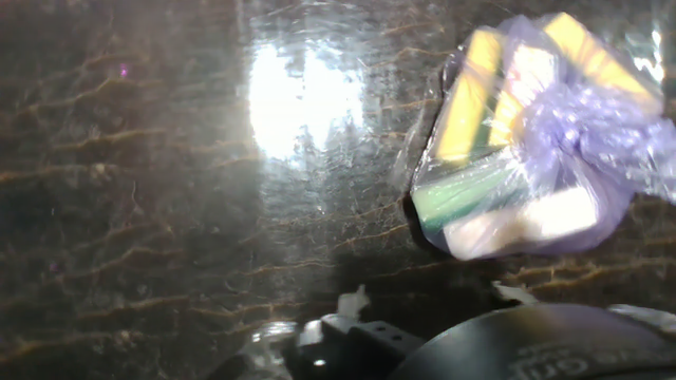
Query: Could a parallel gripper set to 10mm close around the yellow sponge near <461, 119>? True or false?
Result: false
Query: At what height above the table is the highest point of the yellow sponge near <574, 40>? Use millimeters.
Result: 94mm
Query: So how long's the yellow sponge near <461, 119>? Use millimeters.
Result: 98mm
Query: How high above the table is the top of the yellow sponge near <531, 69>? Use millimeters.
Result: 106mm
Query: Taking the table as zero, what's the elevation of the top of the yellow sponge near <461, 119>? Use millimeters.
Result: 89mm
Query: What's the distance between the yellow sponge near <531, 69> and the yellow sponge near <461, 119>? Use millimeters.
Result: 57mm
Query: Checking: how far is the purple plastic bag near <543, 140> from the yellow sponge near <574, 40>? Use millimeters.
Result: 94mm
